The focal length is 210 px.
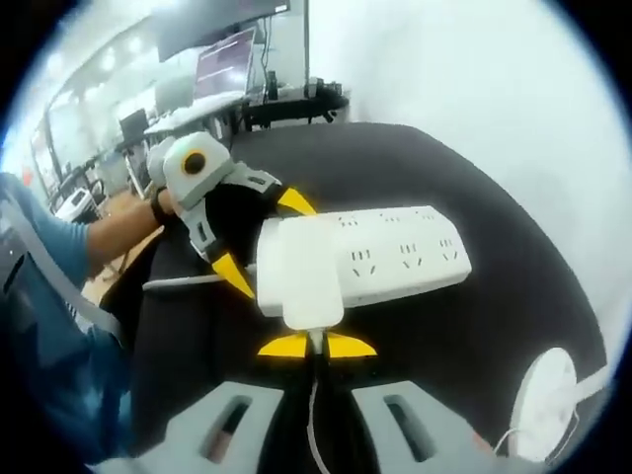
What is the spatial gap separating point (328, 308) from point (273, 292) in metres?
0.067

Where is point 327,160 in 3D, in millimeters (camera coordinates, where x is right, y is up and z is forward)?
(18, 149, 377)

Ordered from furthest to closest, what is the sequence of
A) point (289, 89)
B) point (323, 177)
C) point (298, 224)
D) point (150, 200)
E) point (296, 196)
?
1. point (289, 89)
2. point (323, 177)
3. point (150, 200)
4. point (296, 196)
5. point (298, 224)

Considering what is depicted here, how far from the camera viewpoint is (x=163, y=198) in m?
0.226

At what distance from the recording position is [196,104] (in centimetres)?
59.2

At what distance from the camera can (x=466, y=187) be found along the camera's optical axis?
1.080ft

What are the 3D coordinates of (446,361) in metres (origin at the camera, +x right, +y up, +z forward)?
(0.107, -0.102, 0.126)

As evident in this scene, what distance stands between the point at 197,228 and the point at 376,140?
464 millimetres

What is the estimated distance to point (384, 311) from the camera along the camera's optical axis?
0.545 ft

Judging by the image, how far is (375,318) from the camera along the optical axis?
0.531 feet

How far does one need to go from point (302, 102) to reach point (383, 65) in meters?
0.598

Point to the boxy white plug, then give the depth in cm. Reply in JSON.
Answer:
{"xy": [298, 275], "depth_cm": 11.0}

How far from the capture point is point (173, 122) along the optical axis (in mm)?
419

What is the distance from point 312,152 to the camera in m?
0.406

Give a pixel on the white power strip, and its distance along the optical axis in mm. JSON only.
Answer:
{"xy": [404, 259], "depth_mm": 169}

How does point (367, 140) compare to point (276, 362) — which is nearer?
point (276, 362)

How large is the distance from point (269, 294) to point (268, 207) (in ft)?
0.305

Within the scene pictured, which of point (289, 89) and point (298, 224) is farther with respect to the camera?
point (289, 89)

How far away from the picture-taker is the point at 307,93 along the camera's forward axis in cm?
112.0

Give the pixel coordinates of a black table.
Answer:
(494,327)
